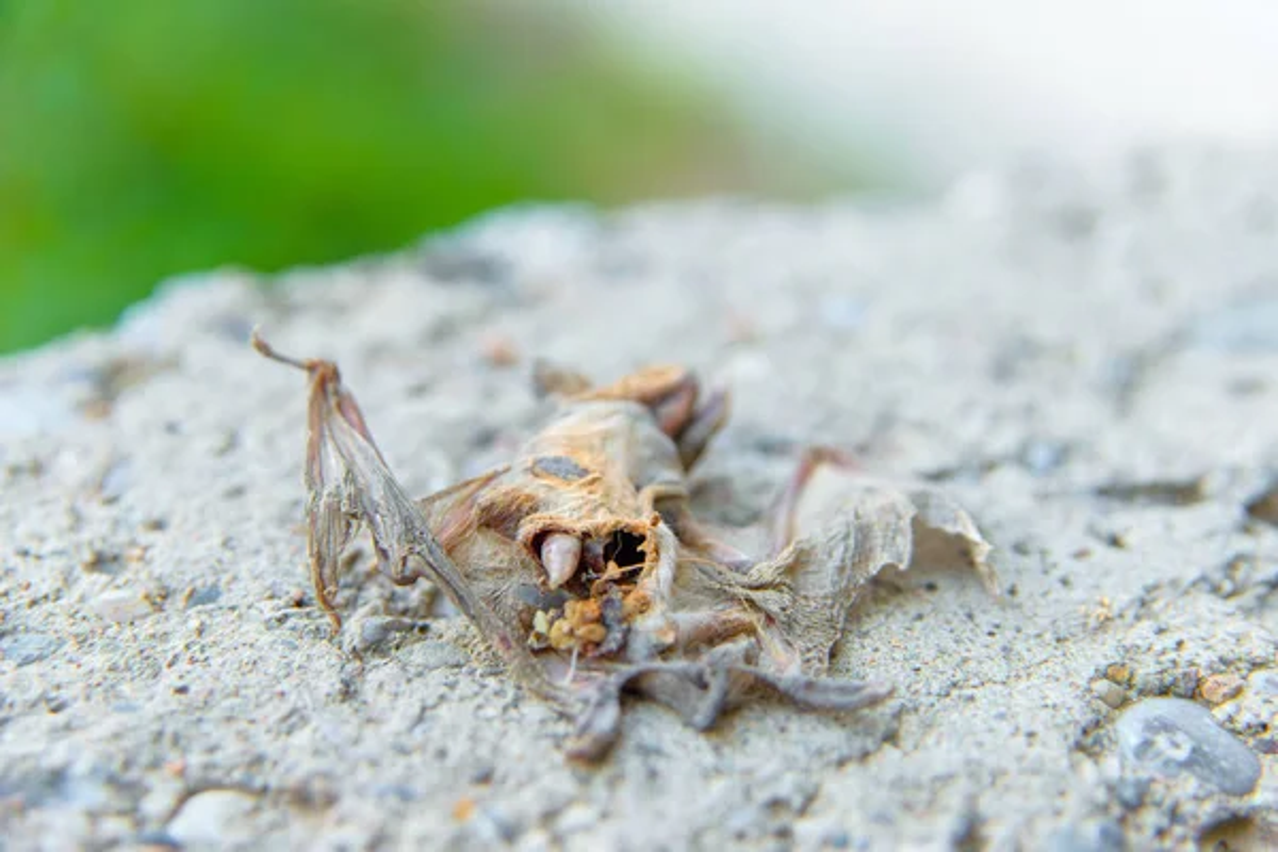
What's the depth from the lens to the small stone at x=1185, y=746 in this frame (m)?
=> about 0.153 m
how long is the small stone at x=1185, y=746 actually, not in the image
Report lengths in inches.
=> about 0.5 in
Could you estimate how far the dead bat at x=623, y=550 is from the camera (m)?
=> about 0.162 m
